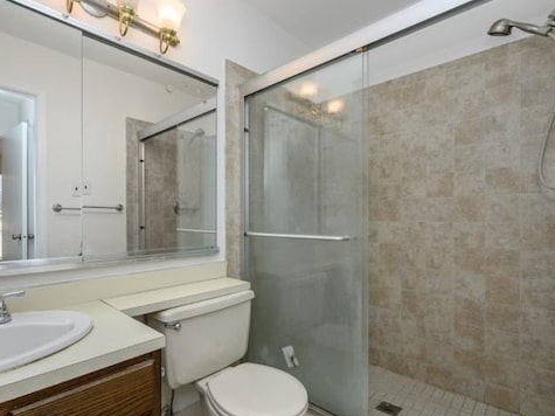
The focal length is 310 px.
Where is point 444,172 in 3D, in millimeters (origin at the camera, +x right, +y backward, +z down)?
(1062, -2065, -223)

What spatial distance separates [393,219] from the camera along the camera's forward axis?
2.26 m

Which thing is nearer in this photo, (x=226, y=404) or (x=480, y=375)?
(x=226, y=404)

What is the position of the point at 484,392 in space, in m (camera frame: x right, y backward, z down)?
(1.22, -1.86, 1.10)

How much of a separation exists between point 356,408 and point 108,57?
1.99 meters

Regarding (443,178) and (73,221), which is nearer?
(73,221)

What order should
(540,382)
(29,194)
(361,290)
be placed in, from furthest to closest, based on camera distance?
(540,382) → (361,290) → (29,194)

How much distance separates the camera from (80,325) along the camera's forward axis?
882 millimetres

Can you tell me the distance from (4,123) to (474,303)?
251 cm

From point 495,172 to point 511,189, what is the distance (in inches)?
5.0

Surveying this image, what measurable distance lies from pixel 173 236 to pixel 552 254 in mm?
1993

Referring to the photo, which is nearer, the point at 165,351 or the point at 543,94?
the point at 165,351

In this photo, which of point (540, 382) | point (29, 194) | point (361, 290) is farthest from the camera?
point (540, 382)

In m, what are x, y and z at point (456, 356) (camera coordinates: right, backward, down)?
(1.11, -1.97, 0.94)

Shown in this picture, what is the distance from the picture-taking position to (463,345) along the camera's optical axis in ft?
6.39

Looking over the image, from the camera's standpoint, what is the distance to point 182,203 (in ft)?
5.43

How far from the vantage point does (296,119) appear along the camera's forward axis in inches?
68.2

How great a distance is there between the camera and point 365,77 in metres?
1.43

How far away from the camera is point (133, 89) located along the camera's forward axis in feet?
4.71

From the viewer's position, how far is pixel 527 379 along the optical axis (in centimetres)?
174

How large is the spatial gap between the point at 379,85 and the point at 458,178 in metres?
0.89

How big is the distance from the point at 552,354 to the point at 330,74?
6.10ft

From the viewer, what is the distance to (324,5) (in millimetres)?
1984
